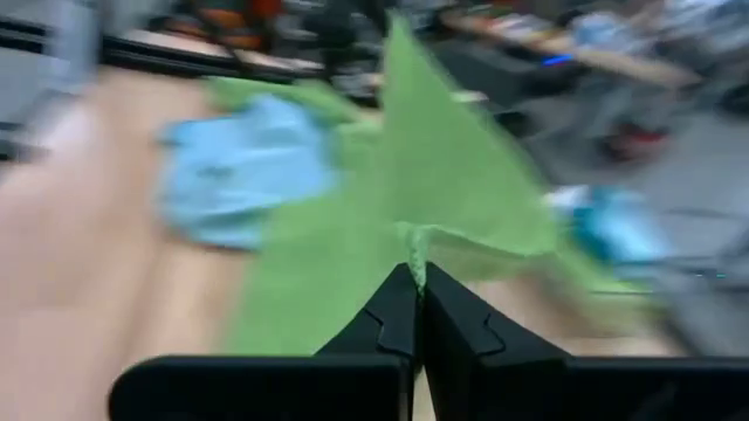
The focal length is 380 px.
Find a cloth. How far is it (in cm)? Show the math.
Position in the image: (251, 157)
Opposite edges: (161, 205), (325, 148)
Apparent span = sqrt((325 - 161)^2 + (205 - 148)^2) = 174 px
True span ≈ 21.4 cm
Depth = focal length * true span / apparent span = 380 * 21.4 / 174 = 46.7 cm
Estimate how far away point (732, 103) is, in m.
3.29
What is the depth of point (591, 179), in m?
2.80
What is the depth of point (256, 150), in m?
0.48
